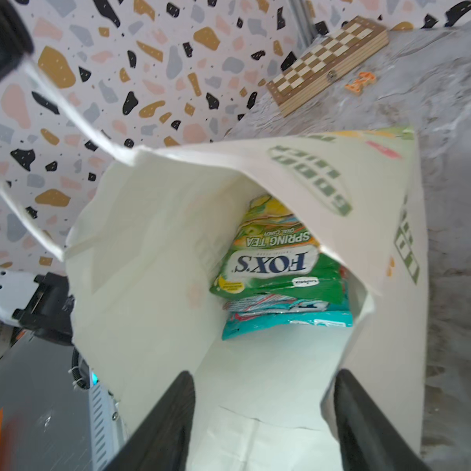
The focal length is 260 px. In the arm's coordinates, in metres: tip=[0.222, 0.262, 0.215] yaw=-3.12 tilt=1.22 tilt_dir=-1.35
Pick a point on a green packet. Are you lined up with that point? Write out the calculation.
Green packet: pixel (276, 261)
Spot straight below the gripper: (373, 435)
Gap right in the picture ≈ -0.026 m
Gap up in the picture ≈ 0.103 m
Picture right, in the arm's axes = (cos(yaw), sin(yaw)) = (cos(-3.12), sin(-3.12)) = (-1.000, -0.022)
Picture up, in the arm's axes = (-sin(yaw), cos(yaw)) = (0.022, -1.000)
Move = gap right * picture right + gap up * picture up = -0.026 * (-1.000, -0.022) + 0.103 * (0.022, -1.000) = (0.028, -0.102) m
Goal = tip + move = (0.222, 0.262) + (0.028, -0.102) = (0.250, 0.160) m
Length of the move = sqrt(0.028^2 + (-0.102)^2) = 0.106 m
Lined up (within 0.02 m)? 0.106 >= 0.02, so no
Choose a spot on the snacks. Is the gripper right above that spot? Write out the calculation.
Snacks: pixel (272, 303)
Spot straight below the gripper: (373, 435)
Gap right in the picture ≈ -0.040 m
Gap up in the picture ≈ 0.079 m
Picture right, in the arm's axes = (cos(yaw), sin(yaw)) = (cos(-3.12), sin(-3.12)) = (-1.000, -0.022)
Picture up, in the arm's axes = (-sin(yaw), cos(yaw)) = (0.022, -1.000)
Move = gap right * picture right + gap up * picture up = -0.040 * (-1.000, -0.022) + 0.079 * (0.022, -1.000) = (0.042, -0.078) m
Goal = tip + move = (0.222, 0.262) + (0.042, -0.078) = (0.264, 0.184) m
Length of the move = sqrt(0.042^2 + (-0.078)^2) = 0.089 m
Lined up (within 0.02 m)? 0.089 >= 0.02, so no
